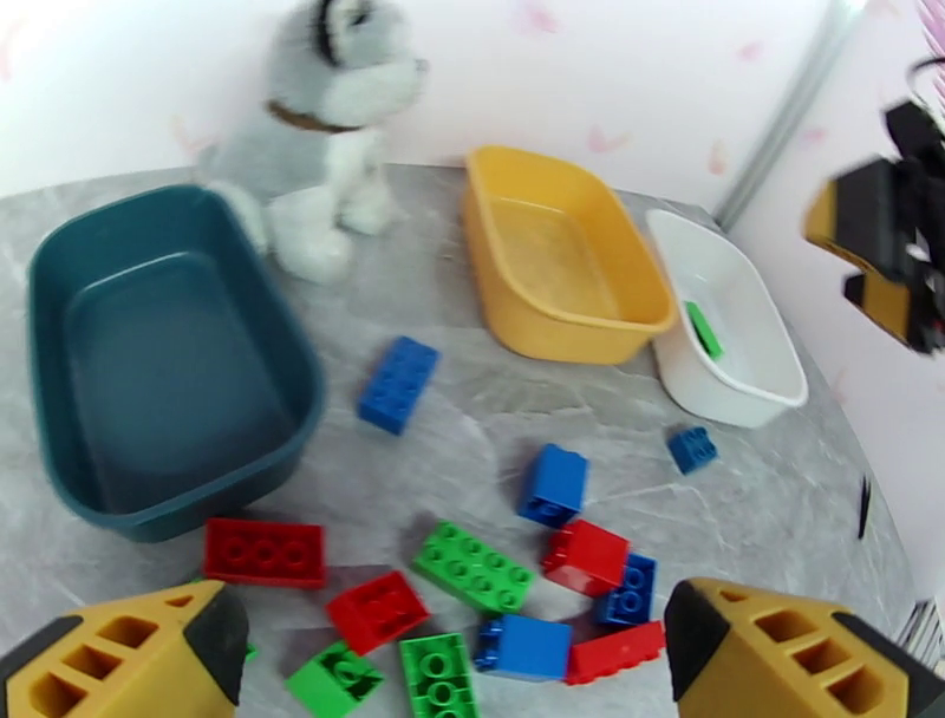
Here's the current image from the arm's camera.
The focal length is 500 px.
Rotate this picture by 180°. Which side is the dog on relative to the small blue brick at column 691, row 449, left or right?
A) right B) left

A

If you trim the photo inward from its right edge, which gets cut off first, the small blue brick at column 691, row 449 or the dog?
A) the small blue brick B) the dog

A

